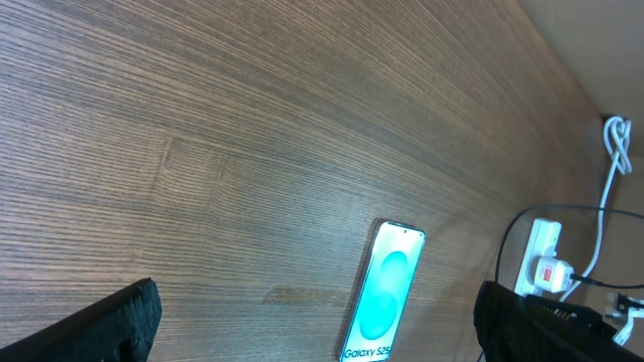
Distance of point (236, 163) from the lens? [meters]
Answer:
roughly 0.227m
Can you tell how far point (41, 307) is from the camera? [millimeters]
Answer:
roughly 178mm
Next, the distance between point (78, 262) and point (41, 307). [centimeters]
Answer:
roughly 2.8cm
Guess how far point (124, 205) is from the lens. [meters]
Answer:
roughly 0.193m
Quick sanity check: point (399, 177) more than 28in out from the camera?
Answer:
no
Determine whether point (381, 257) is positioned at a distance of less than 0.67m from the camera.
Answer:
yes
